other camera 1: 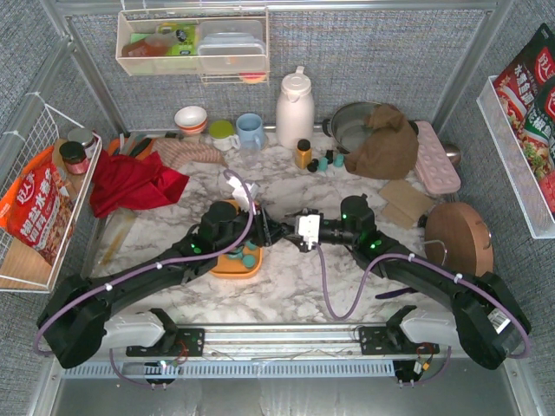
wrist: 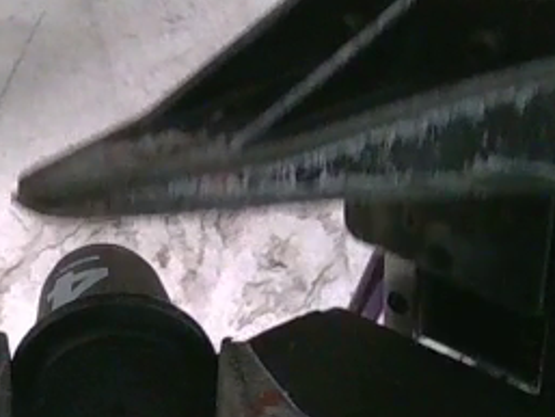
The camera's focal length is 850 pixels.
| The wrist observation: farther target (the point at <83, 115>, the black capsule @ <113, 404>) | The point at <83, 115> |
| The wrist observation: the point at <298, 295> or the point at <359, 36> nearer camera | The point at <359, 36> |
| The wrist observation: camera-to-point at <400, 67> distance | 5.9 inches |
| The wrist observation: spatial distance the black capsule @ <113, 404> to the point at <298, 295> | 12.5 inches |
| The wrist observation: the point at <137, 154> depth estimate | 5.3 inches |
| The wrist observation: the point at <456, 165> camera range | 5.1 inches |
